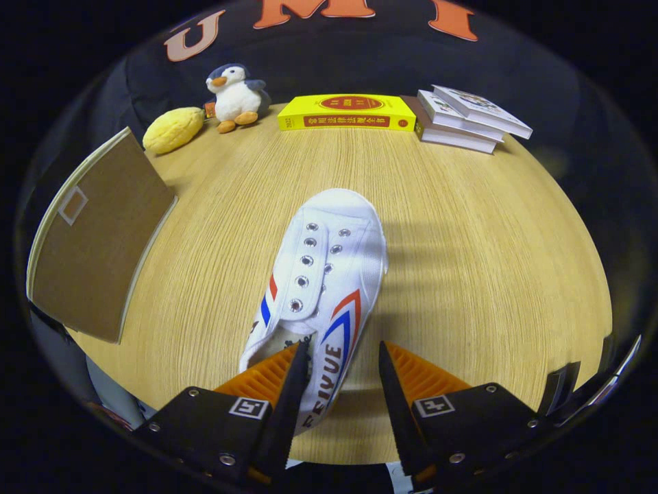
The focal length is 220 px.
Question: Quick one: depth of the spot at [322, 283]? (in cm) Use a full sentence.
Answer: The spot at [322, 283] appears at a camera distance of 15.7 centimetres.

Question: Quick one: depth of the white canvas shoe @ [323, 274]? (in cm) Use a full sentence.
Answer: The white canvas shoe @ [323, 274] appears at a camera distance of 16.0 centimetres.

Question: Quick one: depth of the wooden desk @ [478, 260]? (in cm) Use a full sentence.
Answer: The wooden desk @ [478, 260] appears at a camera distance of 19.7 centimetres.

